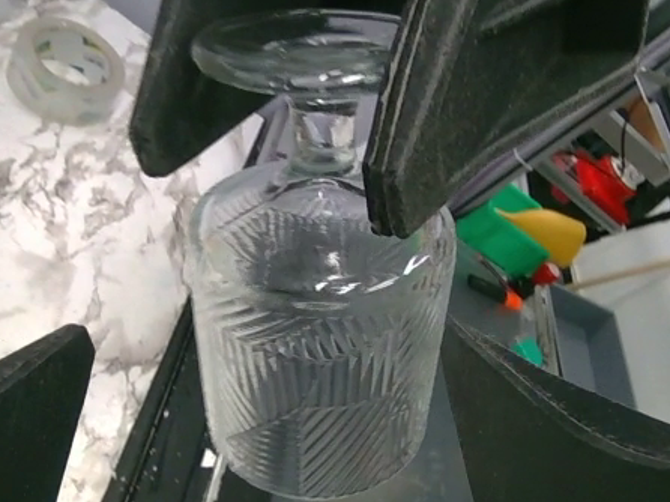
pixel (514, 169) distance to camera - 82.9 centimeters.
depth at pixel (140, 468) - 46.6 centimeters.
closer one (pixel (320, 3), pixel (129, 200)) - Pixel (320, 3).
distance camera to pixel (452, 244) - 14.2 centimeters.
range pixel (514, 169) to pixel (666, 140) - 21.1 centimeters.
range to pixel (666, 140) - 64.6 centimeters.
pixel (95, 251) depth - 53.9 centimeters.
